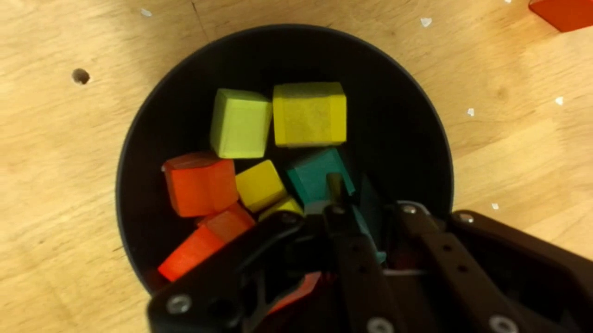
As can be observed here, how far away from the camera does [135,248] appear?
0.525 feet

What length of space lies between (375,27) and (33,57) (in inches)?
8.34

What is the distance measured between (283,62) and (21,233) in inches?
7.76

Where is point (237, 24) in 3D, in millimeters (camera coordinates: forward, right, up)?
(215, -38, 92)

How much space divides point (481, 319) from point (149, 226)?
6.02 inches

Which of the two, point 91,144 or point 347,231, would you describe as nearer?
point 347,231

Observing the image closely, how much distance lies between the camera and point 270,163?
0.208 m

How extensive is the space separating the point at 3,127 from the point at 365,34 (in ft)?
0.762

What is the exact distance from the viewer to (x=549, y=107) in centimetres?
25.7

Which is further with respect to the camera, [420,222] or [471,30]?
[471,30]

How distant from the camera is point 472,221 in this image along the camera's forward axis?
4.63 inches

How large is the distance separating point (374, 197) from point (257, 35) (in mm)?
90

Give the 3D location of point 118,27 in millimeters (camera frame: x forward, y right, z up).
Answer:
(205, -108, 86)

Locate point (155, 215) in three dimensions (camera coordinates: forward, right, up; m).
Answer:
(0.179, -0.075, -0.025)

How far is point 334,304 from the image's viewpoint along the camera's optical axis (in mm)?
84

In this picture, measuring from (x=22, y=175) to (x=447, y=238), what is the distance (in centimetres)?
24.2

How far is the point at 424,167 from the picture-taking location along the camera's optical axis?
186 mm

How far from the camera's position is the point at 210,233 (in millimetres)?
177

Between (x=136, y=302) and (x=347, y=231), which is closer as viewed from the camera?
(x=347, y=231)

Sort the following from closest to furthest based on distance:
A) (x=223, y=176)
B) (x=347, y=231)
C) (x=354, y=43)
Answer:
(x=347, y=231) → (x=354, y=43) → (x=223, y=176)

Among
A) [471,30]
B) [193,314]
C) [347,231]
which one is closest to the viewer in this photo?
[193,314]

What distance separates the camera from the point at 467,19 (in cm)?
23.7

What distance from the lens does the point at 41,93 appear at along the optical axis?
0.672 feet
